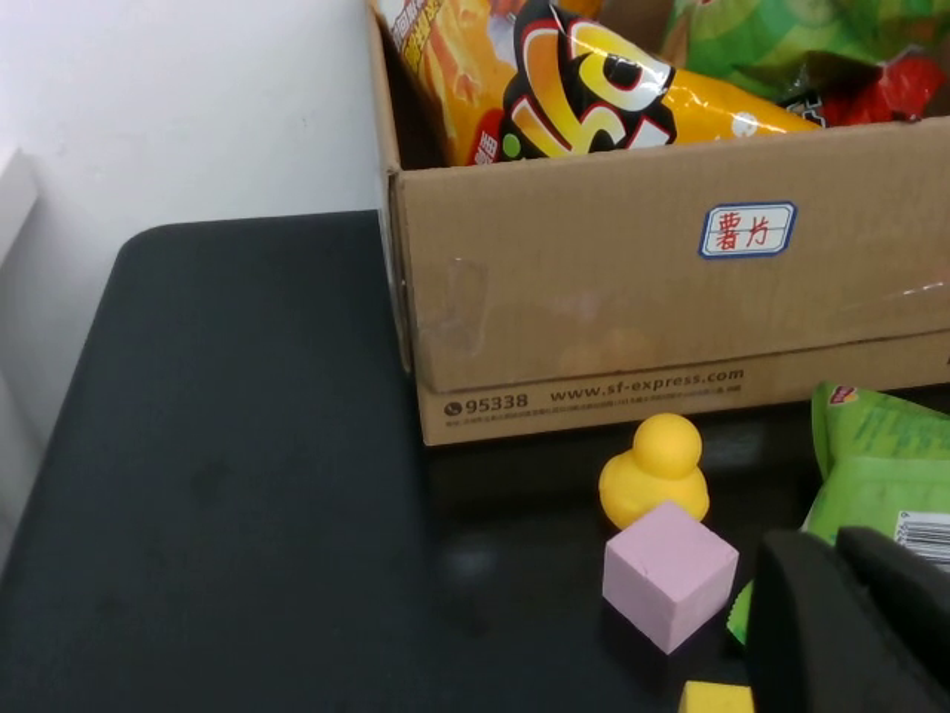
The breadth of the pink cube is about 1.9 inches.
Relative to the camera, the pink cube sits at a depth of 13.8 inches.
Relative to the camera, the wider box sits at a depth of 15.1 inches.
